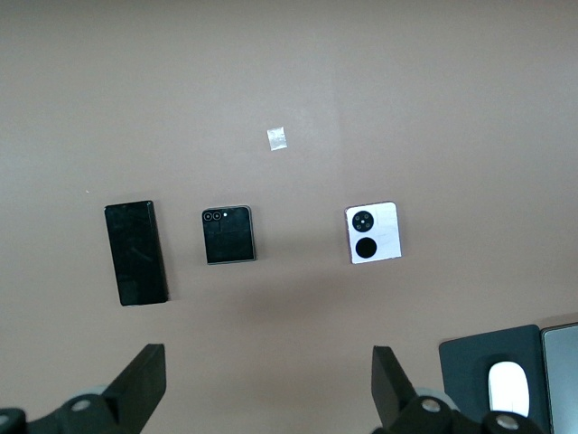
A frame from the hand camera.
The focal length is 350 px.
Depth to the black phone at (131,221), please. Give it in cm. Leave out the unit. 52.0
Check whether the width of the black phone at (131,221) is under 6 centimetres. No.
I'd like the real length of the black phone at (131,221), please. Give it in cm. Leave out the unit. 15.5
